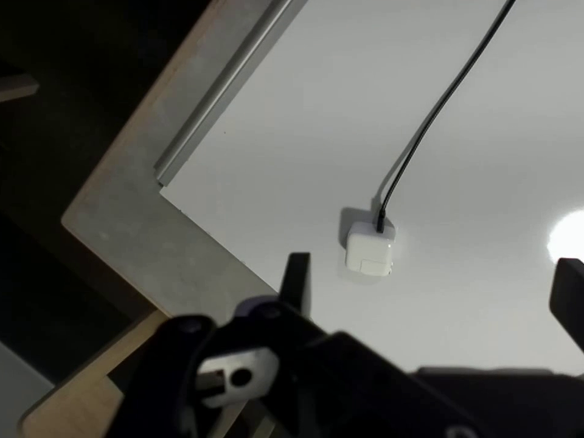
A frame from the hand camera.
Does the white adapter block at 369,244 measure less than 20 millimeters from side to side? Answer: no
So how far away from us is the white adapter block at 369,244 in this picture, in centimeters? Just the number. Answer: 42.2
